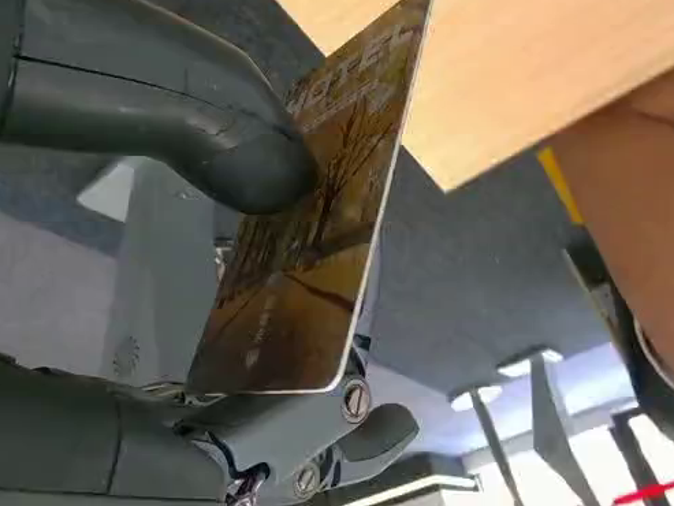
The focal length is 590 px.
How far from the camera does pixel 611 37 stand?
453mm

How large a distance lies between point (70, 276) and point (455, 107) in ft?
5.29

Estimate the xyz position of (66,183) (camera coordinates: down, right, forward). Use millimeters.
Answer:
(-176, -689, 1459)

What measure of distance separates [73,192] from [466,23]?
132.7 cm

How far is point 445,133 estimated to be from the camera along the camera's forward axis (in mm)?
498

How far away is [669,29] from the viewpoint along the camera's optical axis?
1.507 feet

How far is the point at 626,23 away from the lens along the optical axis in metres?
0.45

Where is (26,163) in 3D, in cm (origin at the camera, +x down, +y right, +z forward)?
(-21.6, -74.6, 137.1)

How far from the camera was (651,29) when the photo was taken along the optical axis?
0.46 metres

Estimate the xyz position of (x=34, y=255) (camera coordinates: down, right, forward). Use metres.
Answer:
(0.005, -0.880, 1.657)

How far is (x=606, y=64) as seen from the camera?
478 millimetres

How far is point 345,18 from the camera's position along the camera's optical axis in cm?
38.1

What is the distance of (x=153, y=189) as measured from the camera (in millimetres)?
1353

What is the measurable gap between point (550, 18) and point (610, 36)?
0.197 ft

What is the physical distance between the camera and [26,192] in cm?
144.5
